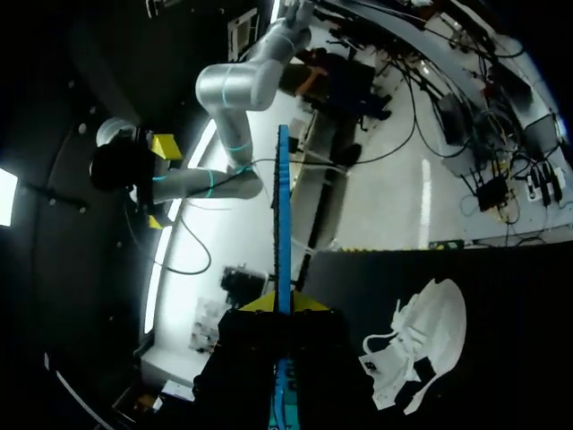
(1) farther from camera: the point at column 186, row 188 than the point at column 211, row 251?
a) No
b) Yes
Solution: a
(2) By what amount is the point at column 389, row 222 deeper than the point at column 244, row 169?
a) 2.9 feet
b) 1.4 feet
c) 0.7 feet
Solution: a
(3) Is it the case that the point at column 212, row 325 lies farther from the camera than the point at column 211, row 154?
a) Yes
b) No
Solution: b
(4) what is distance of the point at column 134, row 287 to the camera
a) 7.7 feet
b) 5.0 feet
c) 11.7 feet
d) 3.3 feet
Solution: a
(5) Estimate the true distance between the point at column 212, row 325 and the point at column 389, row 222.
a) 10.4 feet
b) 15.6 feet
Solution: a
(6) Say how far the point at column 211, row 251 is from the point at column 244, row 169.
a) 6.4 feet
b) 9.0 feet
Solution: b
